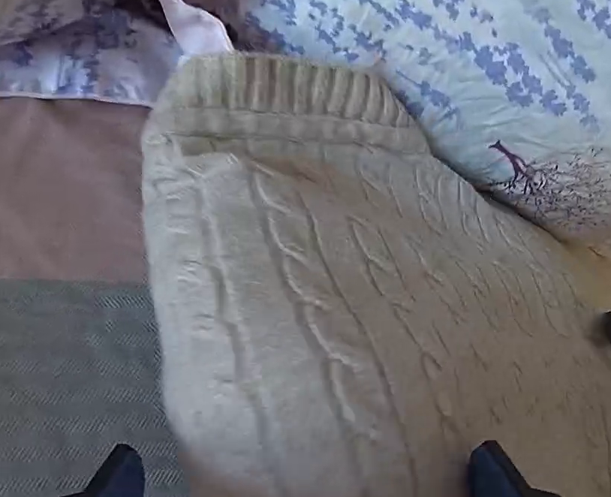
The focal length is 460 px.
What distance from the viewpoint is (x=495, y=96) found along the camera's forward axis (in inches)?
7.30

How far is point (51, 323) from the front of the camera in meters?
0.131

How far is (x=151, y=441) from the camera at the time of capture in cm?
13.1

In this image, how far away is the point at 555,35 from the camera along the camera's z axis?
0.154 meters

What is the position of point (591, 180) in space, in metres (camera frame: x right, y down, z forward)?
(0.166, -0.047, 0.233)

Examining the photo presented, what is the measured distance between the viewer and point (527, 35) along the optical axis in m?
0.156

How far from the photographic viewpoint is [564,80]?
6.83 inches

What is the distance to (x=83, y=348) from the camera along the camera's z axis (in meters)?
0.134

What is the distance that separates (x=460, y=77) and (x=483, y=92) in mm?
14

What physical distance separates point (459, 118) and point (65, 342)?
0.602ft

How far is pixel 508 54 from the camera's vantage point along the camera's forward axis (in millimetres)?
165

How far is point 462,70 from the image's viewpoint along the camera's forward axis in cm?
17.4

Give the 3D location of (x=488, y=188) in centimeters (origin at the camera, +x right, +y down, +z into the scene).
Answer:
(10.4, -3.7, 25.1)

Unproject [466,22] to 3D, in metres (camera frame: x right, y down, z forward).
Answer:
(0.060, -0.089, 0.155)

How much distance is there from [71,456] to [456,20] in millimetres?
199
